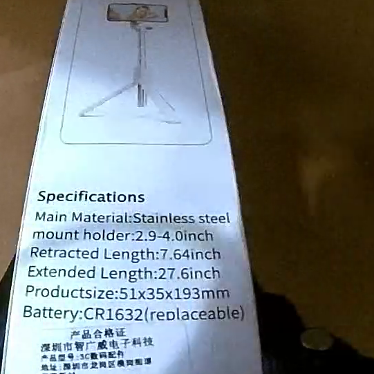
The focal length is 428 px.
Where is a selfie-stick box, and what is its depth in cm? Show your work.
Pixel: (138, 238)
Edges: (19, 231), (243, 231)
Size in pixels = 243 - 19 = 224 px
Physical size ≈ 5.2 cm
Depth = focal length × physical size / size in pixels = 428 × 5.2 / 224 = 9.9 cm
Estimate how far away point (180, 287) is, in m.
0.09
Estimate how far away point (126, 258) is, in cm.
9.1
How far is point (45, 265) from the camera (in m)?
0.09
